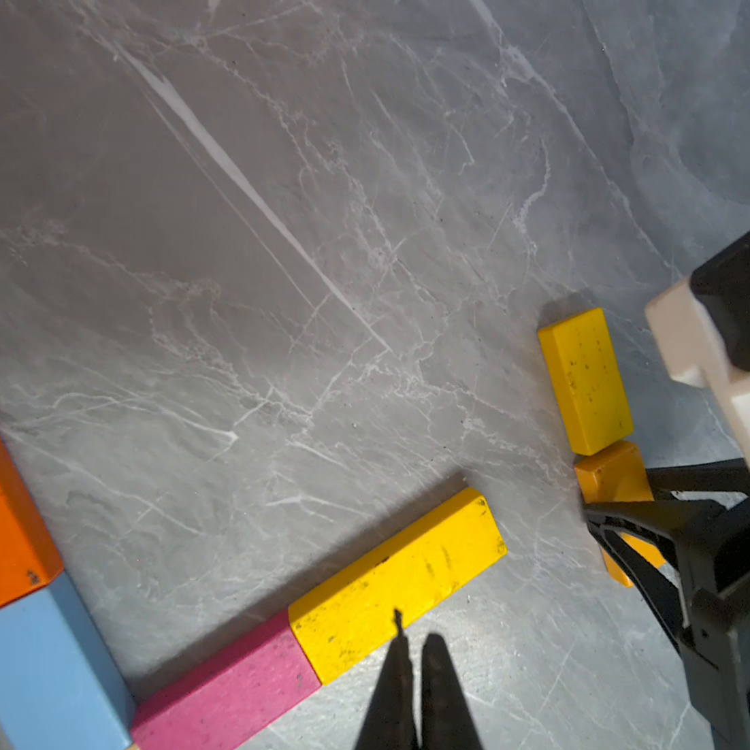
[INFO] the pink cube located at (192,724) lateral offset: 8 cm left.
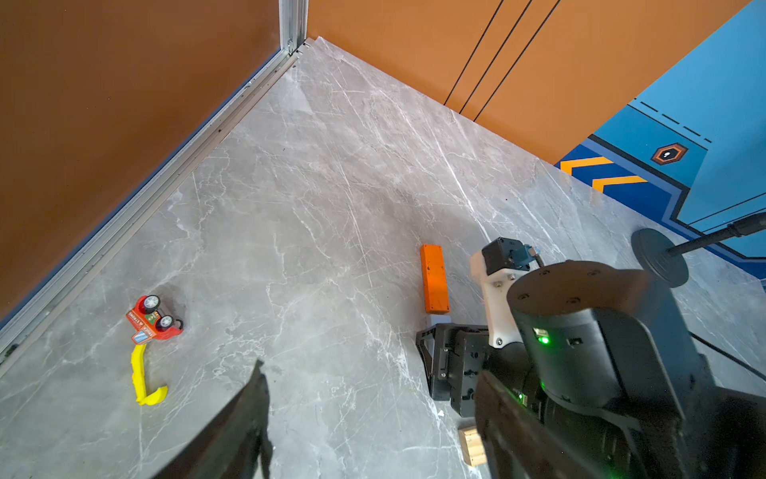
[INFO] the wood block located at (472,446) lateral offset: 11 cm right.
